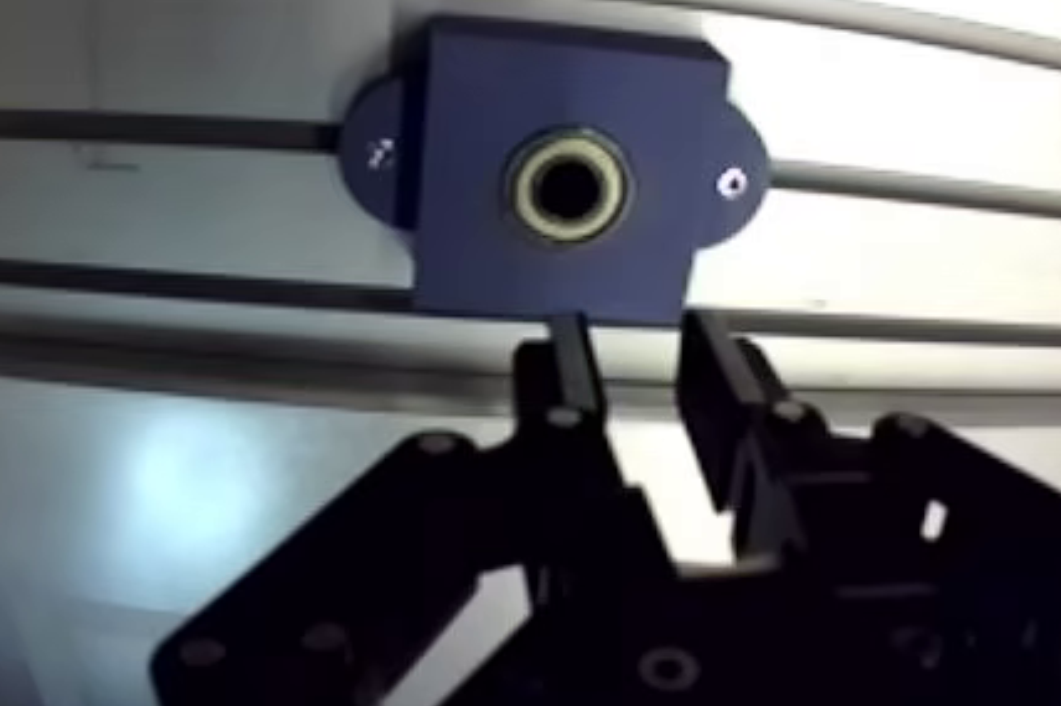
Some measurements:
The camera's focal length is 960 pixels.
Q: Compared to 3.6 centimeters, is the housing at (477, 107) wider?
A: yes
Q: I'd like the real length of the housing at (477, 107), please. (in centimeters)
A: 11.8 centimeters
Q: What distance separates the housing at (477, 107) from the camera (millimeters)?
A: 232 millimeters
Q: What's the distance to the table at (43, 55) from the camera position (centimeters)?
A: 24.5 centimeters
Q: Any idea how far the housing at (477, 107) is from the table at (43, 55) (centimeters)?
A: 12.4 centimeters
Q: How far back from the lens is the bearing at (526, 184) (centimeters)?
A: 23.8 centimeters
